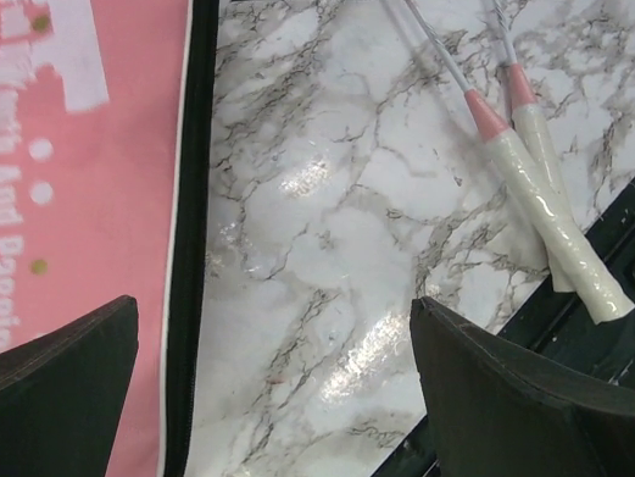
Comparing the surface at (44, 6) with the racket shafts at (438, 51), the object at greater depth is the racket shafts at (438, 51).
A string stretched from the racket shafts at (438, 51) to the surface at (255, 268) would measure ten inches.
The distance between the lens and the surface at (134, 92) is eleven inches.
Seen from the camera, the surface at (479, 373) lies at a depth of four inches.
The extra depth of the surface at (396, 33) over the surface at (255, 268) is four inches.
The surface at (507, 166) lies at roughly fifteen inches from the camera.
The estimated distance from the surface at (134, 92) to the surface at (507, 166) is eleven inches.
